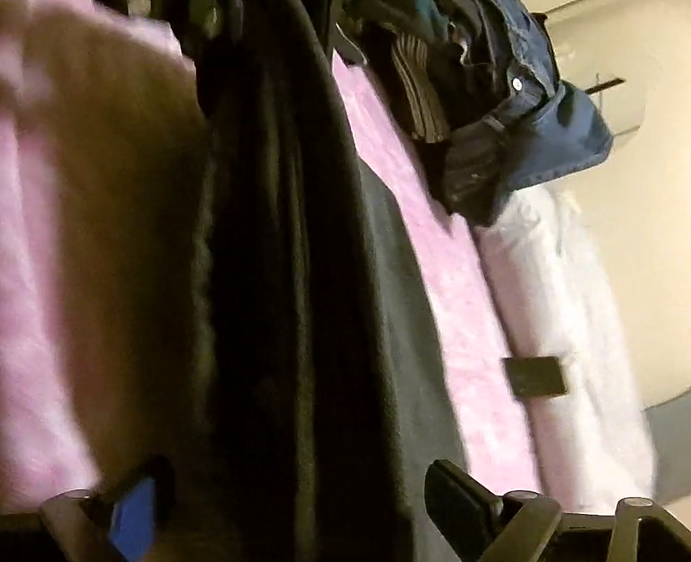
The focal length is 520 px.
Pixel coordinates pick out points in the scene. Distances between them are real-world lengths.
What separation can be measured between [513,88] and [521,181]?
0.451 ft

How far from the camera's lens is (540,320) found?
3.013ft

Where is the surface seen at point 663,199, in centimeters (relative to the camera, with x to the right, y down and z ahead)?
(113.0, -31.2, 159.1)

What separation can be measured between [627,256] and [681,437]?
26.06 inches

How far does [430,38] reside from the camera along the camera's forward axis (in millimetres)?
681

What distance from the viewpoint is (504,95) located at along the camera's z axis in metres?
0.70

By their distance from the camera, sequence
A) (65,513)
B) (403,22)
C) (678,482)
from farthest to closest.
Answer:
(678,482) > (403,22) > (65,513)

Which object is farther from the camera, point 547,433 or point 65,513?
point 547,433

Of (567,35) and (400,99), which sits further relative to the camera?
(567,35)

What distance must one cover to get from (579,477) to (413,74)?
73.2 cm

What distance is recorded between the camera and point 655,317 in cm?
159.5

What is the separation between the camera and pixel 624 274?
5.433 feet

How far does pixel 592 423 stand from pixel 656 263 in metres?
1.01

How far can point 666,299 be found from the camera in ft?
5.18

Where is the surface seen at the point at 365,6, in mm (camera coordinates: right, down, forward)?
(37, -398, 683)

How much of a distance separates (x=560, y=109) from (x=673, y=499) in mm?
1534

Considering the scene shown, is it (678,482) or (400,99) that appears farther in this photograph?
(678,482)

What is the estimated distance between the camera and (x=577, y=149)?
0.71 meters

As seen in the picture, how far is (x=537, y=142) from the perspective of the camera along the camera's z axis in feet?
2.30

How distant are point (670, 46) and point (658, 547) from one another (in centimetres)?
209.5

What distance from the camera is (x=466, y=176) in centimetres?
78.1

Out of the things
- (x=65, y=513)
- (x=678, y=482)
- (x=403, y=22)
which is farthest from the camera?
(x=678, y=482)

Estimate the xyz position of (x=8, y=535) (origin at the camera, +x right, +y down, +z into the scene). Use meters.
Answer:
(-0.055, 0.041, 0.065)
